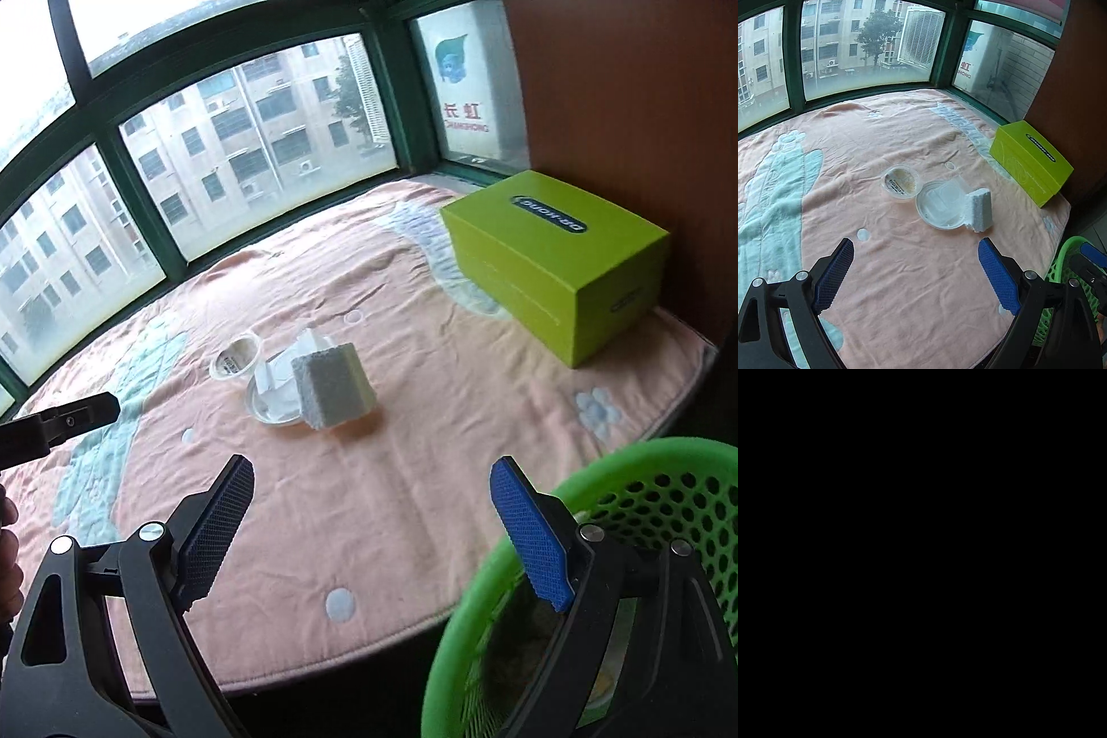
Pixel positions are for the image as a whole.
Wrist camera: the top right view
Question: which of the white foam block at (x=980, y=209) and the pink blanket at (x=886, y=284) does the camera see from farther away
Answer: the white foam block

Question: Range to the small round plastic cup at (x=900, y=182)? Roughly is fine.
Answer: 29 cm

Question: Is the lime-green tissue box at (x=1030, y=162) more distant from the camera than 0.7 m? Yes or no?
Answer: no

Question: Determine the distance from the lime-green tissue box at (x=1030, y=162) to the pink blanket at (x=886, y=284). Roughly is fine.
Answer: 37 cm

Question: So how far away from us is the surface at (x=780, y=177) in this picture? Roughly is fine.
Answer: 27 cm

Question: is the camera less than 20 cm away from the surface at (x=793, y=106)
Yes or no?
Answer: no

